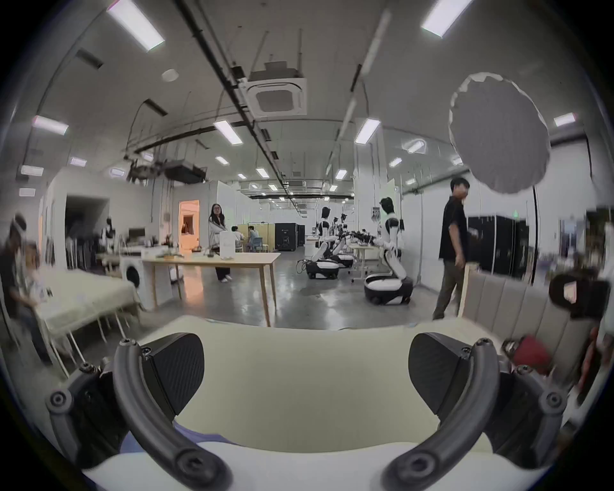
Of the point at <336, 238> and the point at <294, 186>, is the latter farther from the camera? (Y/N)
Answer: Y
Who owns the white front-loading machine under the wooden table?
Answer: I can't tell who owns it from the photo.
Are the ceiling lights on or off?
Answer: On
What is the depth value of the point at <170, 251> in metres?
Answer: 2.22
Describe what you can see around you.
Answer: I'm in a large indoor workspace with a grey floor and exposed pipes along the ceiling, and a pale surface lies in front of my two dark grippers. Several black-and-white robots stand further back, and a person in dark clothing stands to the right near a grey padded panel. On the left there is a wooden table with a white front-loading machine under it, a covered bed-like surface, and more people.
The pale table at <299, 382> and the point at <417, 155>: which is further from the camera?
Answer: point at <417, 155>
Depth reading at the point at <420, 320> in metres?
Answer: 1.77
